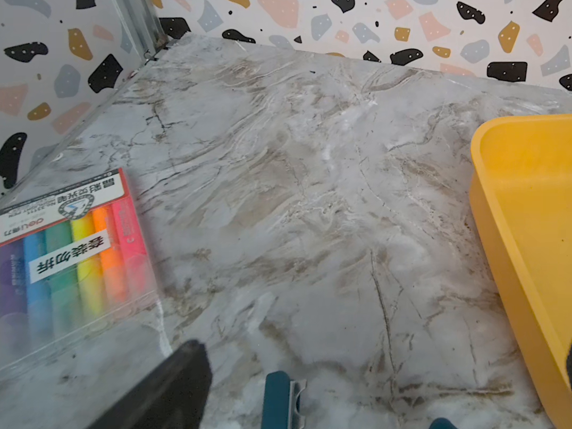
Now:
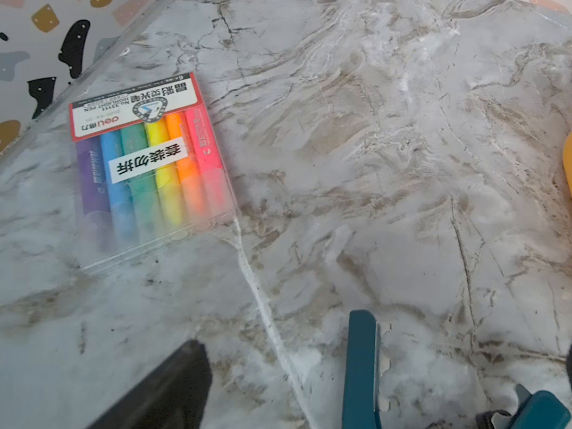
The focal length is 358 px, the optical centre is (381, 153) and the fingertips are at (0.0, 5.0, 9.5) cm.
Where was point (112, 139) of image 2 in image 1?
[35, 240]
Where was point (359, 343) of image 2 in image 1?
[272, 405]
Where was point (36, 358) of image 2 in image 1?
out of view
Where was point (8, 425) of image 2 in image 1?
out of view
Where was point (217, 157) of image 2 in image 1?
[140, 244]
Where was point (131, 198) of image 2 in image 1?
[49, 295]
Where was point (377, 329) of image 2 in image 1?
[292, 388]
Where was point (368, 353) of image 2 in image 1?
[281, 414]
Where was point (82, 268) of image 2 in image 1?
out of view
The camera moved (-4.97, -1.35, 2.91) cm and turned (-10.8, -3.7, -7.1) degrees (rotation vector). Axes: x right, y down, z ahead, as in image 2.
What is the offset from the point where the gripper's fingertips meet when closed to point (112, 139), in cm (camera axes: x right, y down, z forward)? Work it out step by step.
In image 1: (35, 240)
Lens distortion: small
Corrected for the turn = (35, 240) rotated by (10.8, 3.7, 7.1) degrees = (79, 130)
Disparity in x = 79 - 112 = -33 px
Pixels from centre = 79 - 381 = -302 px
Depth = (focal length * move right - pixels from centre * move ahead) / disparity = (358 * (-4.97) - (-302) * 2.91) / (-33) = (-1779.26 - (-878.82)) / (-33) = -900.44 / (-33) = 27.3 cm
Right of the camera = (x - centre x) * depth / focal length = (112 - 381) * 27.3 / 358 = -20.5 cm
Down from the camera = (y - centre y) * depth / focal length = (139 - 153) * 27.3 / 358 = -1.1 cm
Offset = (right, down, depth) - fingertips = (-20.5, -1.1, 27.3) - (0.0, 5.0, 9.5) = (-20.5, -6.1, 17.8) cm
Between the fingers? no
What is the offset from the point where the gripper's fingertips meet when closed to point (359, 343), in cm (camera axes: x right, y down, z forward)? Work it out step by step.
In image 1: (272, 405)
Lens distortion: small
Corrected for the turn = (272, 405) rotated by (10.8, 3.7, 7.1) degrees = (283, 300)
Disparity in x = 283 - 359 = -76 px
Pixels from centre = 283 - 381 = -98 px
Depth = (focal length * move right - pixels from centre * move ahead) / disparity = (358 * (-4.97) - (-98) * 2.91) / (-76) = (-1779.26 - (-285.18)) / (-76) = -1494.08 / (-76) = 19.7 cm
Right of the camera: about -1.2 cm
Down from the camera: about 9.8 cm
Offset = (right, down, depth) - fingertips = (-1.2, 9.8, 19.7) - (0.0, 5.0, 9.5) = (-1.2, 4.8, 10.2) cm
Between the fingers? no
